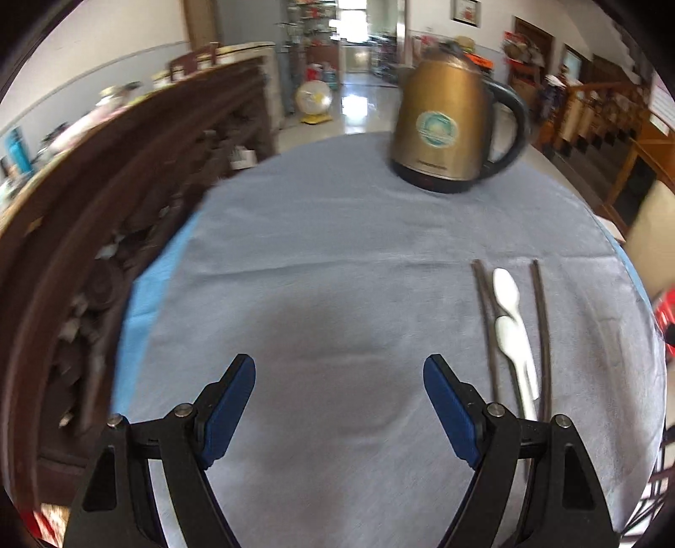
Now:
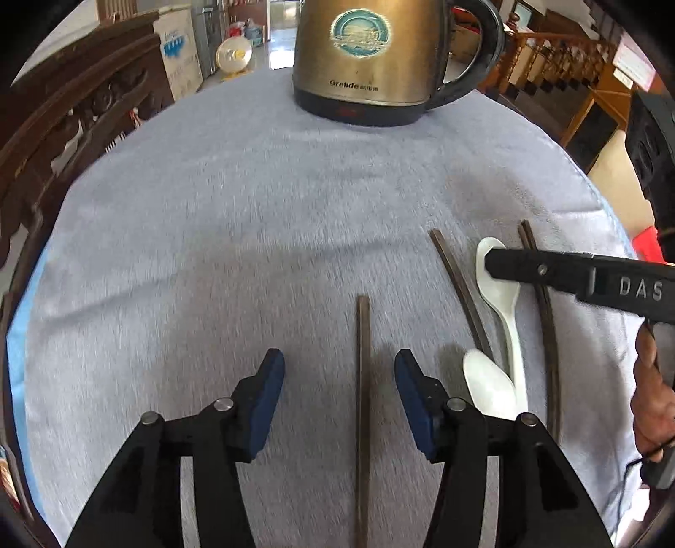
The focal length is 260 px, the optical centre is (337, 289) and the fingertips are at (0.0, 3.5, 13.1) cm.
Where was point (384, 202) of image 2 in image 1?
[444, 243]
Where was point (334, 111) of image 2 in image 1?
[417, 180]
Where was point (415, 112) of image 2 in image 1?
[469, 183]
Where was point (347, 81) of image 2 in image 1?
[427, 161]
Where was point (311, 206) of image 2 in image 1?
[396, 242]
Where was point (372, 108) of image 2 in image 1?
[442, 181]
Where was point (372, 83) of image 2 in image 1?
[443, 164]
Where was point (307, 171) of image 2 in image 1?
[396, 219]
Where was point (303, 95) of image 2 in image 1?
[396, 165]
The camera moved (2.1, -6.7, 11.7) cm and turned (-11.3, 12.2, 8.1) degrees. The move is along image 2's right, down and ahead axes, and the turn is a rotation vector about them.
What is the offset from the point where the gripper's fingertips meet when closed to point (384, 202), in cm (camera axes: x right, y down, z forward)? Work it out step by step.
Match in image 1: (444, 243)
Lens distortion: too large to triangulate
Depth by eye ≈ 17.8 cm
Right of the camera ≈ 3.4 cm
Down from the camera ≈ -6.3 cm
Offset = (right, down, depth) - fingertips = (3.4, -6.3, 17.8) - (0.0, 3.5, 13.1) = (3.4, -9.8, 4.7) cm
Is that point where the fingertips would close? no
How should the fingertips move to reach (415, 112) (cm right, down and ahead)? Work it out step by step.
Match in image 1: (469, 183)
Lens distortion: too large to triangulate
Depth by eye ≈ 22.2 cm
Right of the camera ≈ 8.4 cm
Down from the camera ≈ -19.1 cm
Offset = (right, down, depth) - fingertips = (8.4, -19.1, 22.2) - (0.0, 3.5, 13.1) = (8.4, -22.6, 9.1) cm
Is that point where the fingertips would close? no
